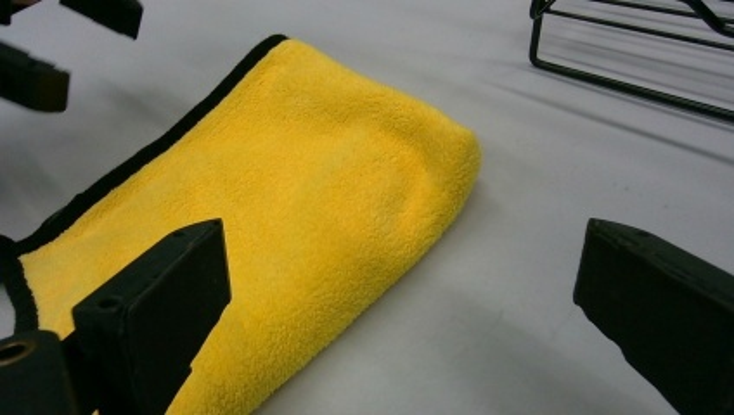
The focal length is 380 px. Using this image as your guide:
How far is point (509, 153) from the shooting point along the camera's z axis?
0.602 feet

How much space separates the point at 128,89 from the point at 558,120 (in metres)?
0.305

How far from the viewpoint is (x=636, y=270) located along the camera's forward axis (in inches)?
2.84

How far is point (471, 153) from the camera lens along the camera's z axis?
0.505ft

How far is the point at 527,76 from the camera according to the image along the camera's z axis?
8.40 inches

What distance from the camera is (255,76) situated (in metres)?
0.211

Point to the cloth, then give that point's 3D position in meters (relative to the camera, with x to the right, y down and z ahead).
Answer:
(303,208), at (-0.027, 0.001, 0.164)

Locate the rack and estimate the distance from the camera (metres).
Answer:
(632, 52), 0.209 metres

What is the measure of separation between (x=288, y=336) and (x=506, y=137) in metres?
0.140

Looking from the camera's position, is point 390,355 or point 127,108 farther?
point 127,108

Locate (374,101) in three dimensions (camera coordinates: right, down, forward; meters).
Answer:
(0.004, -0.049, 0.175)

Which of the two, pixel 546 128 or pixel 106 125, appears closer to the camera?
pixel 546 128

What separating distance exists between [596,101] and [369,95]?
0.118 meters

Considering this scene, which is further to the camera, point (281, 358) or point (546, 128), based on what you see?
point (546, 128)

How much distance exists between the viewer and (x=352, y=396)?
0.133 m

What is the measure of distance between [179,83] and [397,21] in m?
0.170

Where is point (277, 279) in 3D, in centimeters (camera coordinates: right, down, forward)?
(-3.5, 2.8, 14.7)

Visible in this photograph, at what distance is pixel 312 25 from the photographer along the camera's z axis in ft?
0.972

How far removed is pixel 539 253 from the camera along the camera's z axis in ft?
0.495
